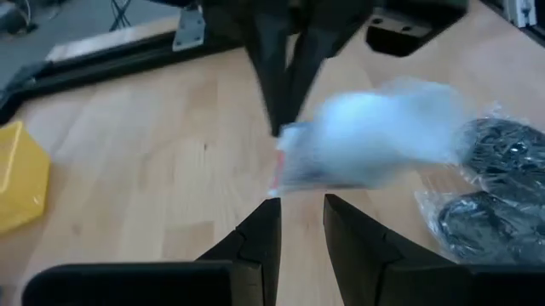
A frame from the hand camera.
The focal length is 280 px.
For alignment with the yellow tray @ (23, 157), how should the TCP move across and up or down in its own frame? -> 282 millimetres to the left, 47 millimetres down
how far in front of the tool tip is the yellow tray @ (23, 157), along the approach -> 179 millimetres
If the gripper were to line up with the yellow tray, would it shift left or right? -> left
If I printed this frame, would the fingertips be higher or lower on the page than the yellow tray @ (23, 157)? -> lower
